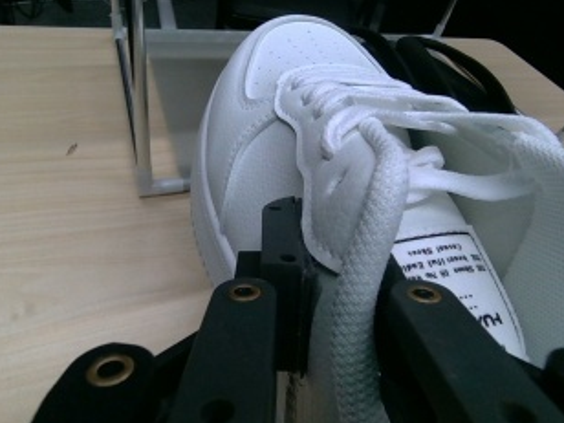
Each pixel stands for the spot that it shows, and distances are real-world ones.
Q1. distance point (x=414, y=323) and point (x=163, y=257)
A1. 0.247 meters

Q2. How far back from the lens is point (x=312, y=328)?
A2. 0.083 meters

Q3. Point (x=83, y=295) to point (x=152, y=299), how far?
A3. 0.044 meters

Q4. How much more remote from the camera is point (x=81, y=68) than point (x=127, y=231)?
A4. 0.121 meters

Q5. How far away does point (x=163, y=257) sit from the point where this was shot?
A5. 0.286 meters

